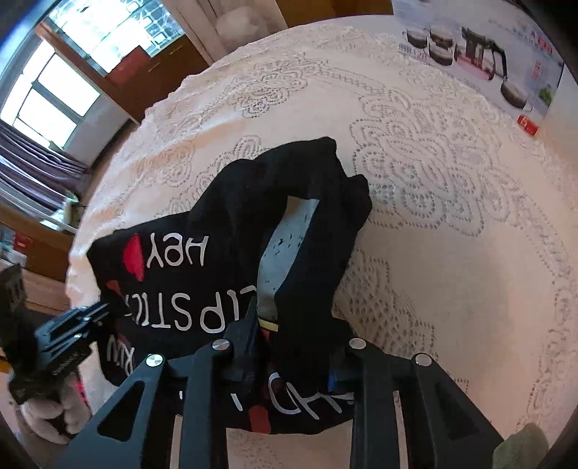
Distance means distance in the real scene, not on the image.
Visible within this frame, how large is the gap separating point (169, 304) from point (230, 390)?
8.9 cm

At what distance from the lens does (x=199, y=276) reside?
12.6cm

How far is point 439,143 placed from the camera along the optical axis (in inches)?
4.90

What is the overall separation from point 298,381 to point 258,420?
36 mm

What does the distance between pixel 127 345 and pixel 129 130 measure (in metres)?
3.777

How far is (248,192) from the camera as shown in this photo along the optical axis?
0.348 feet

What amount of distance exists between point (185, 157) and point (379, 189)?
0.199 m

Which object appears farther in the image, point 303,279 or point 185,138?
point 185,138

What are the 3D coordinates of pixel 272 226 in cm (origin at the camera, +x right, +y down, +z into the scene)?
(-0.6, -0.8, 10.4)

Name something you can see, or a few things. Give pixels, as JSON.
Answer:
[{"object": "printed tea-set box", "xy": [481, 54]}]

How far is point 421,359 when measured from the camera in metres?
0.063

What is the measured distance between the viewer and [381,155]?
0.138 metres

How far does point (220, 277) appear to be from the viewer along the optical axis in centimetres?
12.3

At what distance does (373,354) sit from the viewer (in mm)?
71

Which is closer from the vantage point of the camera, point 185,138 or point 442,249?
point 442,249

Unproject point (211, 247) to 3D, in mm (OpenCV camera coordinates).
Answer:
(-43, 2, 125)

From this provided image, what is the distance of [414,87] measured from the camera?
0.148 metres

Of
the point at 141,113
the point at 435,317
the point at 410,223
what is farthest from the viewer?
the point at 141,113
